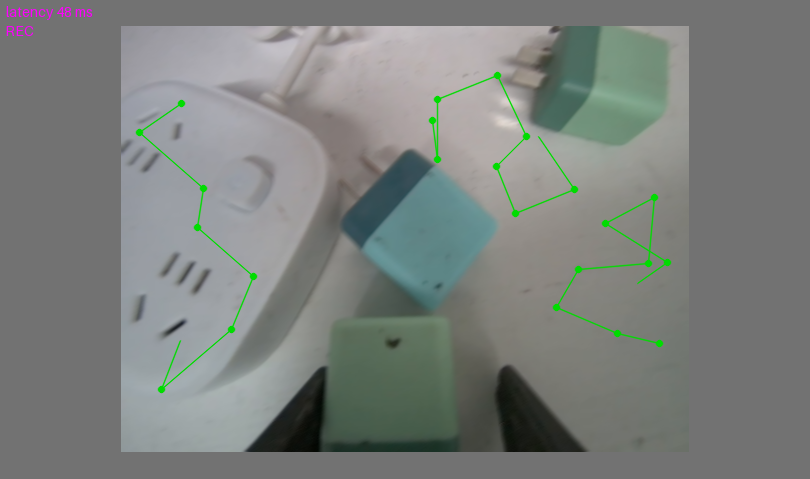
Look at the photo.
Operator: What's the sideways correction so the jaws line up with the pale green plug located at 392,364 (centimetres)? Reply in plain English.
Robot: Probably 0.6 cm left.
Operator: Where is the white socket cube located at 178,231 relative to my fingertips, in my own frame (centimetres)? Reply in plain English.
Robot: Head 7.8 cm left, 5.2 cm up and 1.4 cm forward.
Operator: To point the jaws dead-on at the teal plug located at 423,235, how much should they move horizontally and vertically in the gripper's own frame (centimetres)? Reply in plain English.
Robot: Move 0.4 cm right and 4.9 cm up to align with the teal plug located at 423,235.
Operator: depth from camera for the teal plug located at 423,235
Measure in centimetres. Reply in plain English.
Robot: Somewhere near 8.6 cm.
